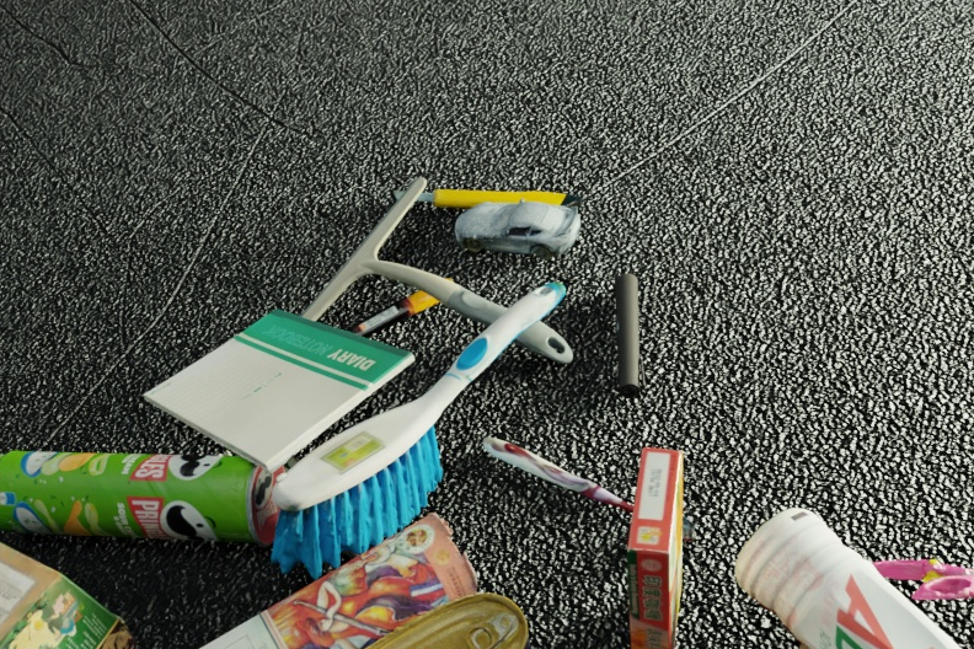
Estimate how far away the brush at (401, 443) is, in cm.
87.2
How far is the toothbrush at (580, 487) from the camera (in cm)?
85.5
